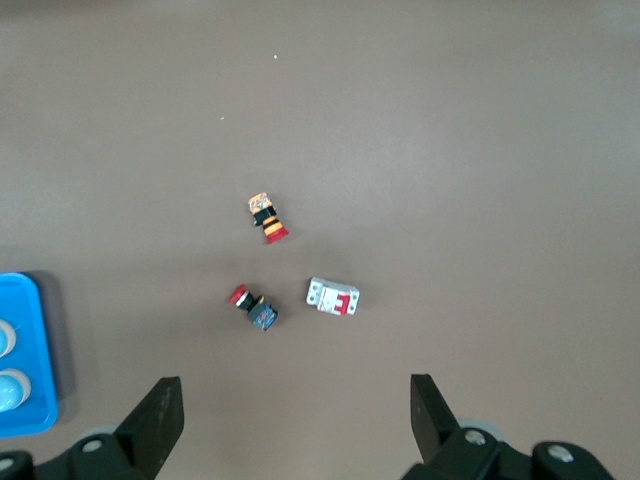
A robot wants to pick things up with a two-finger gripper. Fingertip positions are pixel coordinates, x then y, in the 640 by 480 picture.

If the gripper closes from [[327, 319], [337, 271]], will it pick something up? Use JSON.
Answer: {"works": true}

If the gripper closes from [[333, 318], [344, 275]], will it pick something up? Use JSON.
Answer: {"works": true}

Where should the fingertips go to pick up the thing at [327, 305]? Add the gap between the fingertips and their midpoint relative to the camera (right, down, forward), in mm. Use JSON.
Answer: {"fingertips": [[328, 313], [337, 277]], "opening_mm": 59, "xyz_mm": [17, 85, 609]}

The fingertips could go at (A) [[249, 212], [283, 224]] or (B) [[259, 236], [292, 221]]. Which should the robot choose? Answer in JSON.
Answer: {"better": "B", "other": "finger_hits_object"}

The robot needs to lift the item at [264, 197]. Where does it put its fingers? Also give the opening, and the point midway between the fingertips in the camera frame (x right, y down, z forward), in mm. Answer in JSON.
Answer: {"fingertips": [[251, 227], [282, 209]], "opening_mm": 57, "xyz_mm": [-89, -37, 622]}

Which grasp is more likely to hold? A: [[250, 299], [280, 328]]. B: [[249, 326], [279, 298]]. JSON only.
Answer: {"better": "B", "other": "finger_hits_object"}

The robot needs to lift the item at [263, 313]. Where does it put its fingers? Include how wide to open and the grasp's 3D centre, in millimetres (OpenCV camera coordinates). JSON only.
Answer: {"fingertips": [[244, 317], [268, 291]], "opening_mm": 59, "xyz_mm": [-108, 103, 635]}

